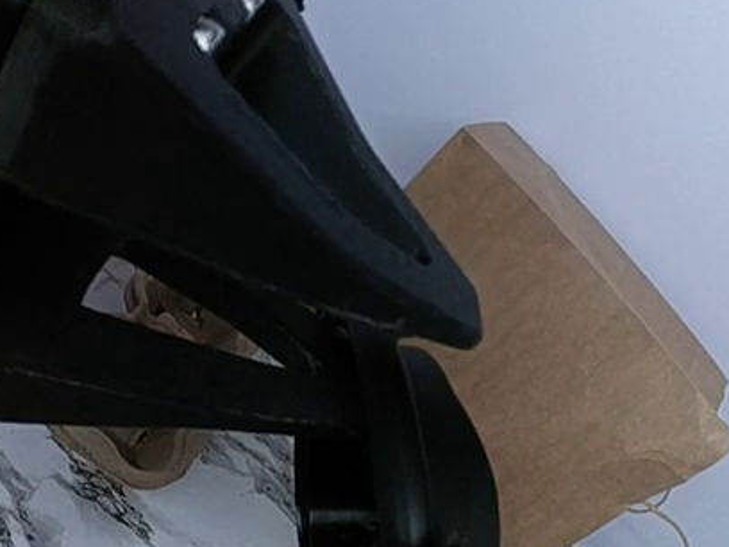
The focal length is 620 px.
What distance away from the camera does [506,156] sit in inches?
17.37

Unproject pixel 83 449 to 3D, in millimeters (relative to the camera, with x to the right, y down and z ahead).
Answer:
(-157, 98, 310)

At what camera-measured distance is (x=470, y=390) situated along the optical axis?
46.2 centimetres

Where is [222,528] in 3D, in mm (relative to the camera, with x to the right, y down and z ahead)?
(-98, 172, 388)

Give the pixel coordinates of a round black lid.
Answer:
(444,496)

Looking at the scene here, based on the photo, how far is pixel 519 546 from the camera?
48.2 centimetres

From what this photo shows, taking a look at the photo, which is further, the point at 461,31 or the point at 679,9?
the point at 461,31

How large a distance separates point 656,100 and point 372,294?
1.610ft

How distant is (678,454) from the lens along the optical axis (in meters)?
0.397

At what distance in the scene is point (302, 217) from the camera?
0.230 feet

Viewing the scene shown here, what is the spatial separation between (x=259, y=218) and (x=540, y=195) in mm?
392

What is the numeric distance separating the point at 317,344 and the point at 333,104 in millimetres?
47

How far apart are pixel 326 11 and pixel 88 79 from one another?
1.887 feet

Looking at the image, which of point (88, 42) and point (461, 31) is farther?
point (461, 31)

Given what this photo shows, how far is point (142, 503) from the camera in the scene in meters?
0.363

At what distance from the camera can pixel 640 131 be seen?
48.8 cm

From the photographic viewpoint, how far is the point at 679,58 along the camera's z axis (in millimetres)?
457

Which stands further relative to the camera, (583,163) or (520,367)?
(583,163)
